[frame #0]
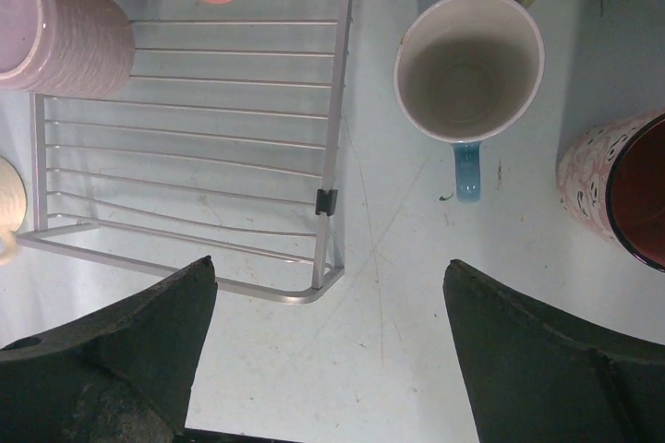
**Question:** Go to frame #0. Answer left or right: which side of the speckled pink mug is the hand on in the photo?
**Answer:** Left.

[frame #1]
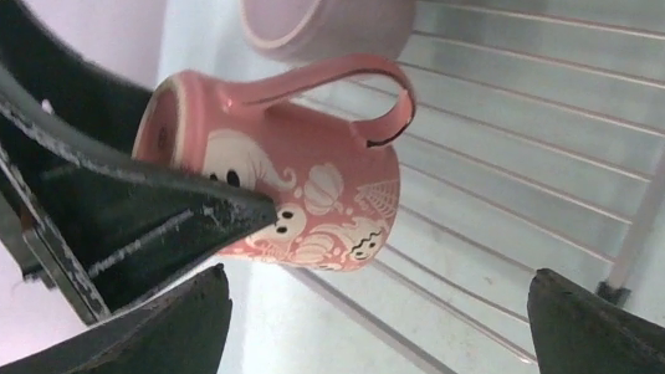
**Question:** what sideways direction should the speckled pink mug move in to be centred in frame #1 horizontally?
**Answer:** Right.

